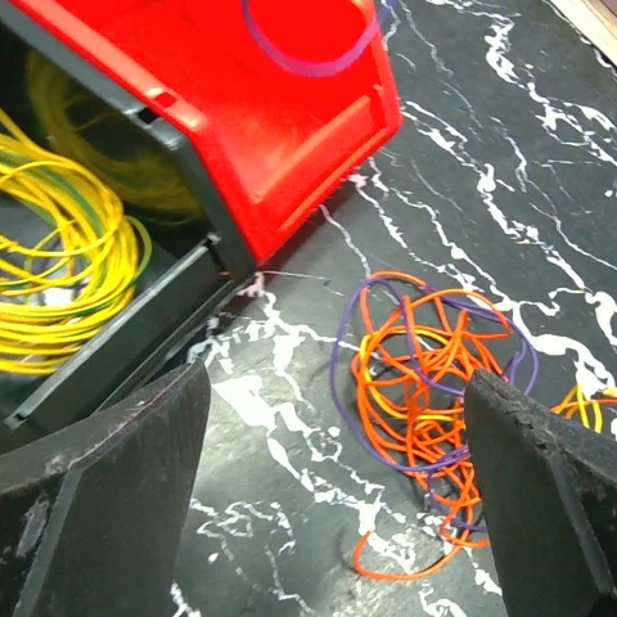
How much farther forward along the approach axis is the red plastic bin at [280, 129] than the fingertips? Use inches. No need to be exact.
8

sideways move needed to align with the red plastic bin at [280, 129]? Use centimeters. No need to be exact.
3 left

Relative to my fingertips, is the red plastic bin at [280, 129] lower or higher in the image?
higher

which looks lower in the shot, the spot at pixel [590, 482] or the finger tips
the spot at pixel [590, 482]

